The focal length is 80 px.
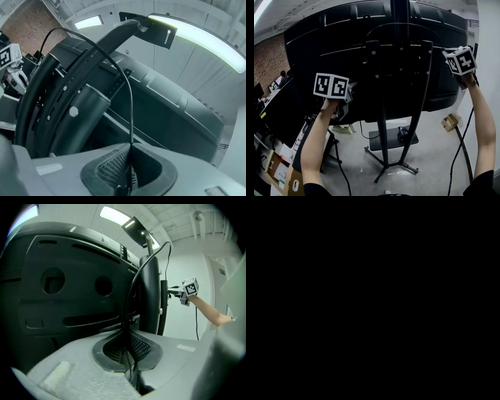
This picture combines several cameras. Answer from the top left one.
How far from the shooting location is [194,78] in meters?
1.234

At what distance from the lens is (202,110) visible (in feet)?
0.729

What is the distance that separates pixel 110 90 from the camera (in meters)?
0.211

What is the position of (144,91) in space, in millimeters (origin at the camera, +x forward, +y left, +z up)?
(250, -72, 24)

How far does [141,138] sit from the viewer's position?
0.146 m

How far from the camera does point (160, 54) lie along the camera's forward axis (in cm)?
141.8

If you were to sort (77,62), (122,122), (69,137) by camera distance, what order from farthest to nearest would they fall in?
1. (77,62)
2. (122,122)
3. (69,137)

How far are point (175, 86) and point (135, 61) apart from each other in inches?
7.99

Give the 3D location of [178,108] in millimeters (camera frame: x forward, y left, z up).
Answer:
(225, -190, -34)

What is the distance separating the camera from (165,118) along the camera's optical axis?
0.209 metres

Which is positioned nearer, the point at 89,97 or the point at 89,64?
the point at 89,97

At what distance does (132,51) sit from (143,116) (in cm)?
209.8

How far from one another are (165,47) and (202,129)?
358mm

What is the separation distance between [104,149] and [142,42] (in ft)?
6.242

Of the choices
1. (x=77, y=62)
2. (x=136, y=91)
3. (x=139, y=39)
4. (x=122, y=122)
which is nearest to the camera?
(x=122, y=122)

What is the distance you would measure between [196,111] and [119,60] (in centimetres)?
37.7

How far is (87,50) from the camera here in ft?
0.621

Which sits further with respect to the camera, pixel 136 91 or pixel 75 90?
pixel 136 91

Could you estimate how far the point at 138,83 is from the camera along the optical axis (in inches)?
10.30

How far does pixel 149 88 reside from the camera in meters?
0.257

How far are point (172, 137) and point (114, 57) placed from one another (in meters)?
0.385

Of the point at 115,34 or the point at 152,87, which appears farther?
the point at 152,87

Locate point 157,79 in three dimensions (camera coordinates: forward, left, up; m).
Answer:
(0.281, -0.131, 0.073)
